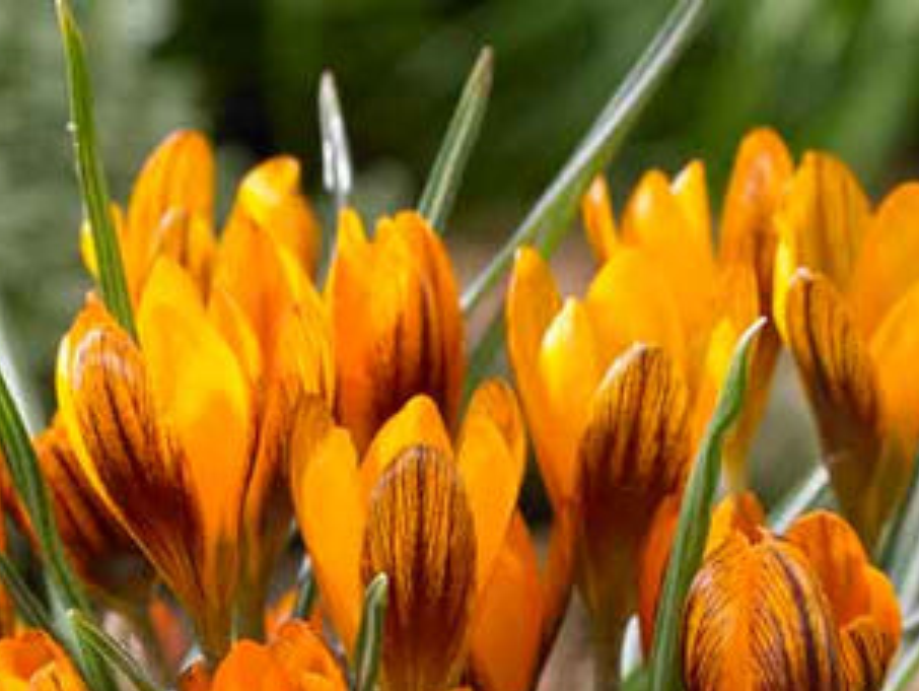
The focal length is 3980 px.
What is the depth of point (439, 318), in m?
0.349
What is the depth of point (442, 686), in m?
0.333
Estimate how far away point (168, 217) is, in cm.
37.1
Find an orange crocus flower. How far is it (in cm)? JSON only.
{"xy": [199, 418], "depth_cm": 33.2}
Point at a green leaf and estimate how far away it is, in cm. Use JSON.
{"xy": [692, 552], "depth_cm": 32.9}
